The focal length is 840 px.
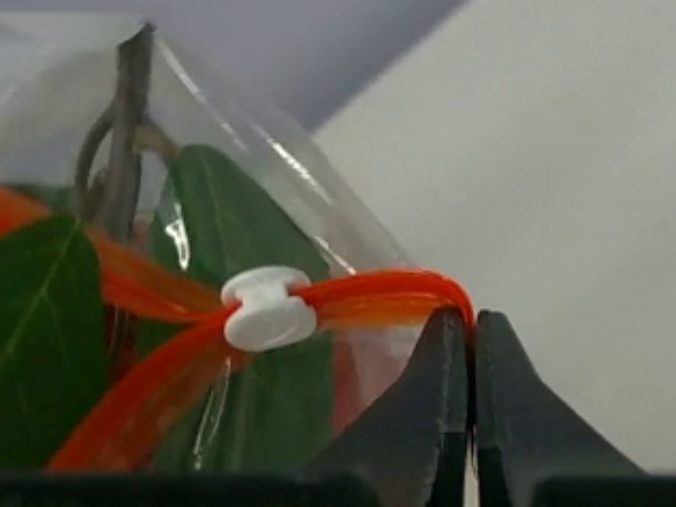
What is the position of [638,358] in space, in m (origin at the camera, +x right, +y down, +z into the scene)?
(0.170, 0.060, 0.456)

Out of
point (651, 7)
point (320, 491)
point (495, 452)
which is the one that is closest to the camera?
point (320, 491)

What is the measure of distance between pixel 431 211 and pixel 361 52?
0.730 ft

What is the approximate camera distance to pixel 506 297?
530 millimetres

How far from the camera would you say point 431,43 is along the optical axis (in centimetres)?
71.3

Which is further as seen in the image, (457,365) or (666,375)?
(666,375)

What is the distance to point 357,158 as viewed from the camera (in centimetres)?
68.3

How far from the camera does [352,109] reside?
722mm

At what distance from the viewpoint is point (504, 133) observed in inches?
23.95

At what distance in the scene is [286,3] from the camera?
2.323 ft

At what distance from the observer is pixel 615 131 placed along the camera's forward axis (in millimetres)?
551

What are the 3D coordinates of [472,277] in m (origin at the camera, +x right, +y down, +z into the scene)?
(0.090, 0.016, 0.553)

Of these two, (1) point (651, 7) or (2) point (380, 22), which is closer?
(1) point (651, 7)

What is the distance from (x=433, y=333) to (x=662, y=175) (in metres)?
0.432

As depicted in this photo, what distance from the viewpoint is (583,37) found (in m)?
0.617

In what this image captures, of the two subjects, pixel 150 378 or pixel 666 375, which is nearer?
pixel 150 378

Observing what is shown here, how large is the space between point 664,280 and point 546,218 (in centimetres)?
9.8

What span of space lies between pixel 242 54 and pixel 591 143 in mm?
315

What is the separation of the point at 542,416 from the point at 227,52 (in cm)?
65.8

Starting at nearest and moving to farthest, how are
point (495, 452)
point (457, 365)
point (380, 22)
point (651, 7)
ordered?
point (495, 452)
point (457, 365)
point (651, 7)
point (380, 22)

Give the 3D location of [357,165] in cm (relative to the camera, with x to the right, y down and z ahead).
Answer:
(1.7, -7.1, 67.8)

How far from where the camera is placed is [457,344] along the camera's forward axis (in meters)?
0.123

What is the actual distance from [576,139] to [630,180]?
0.194 feet
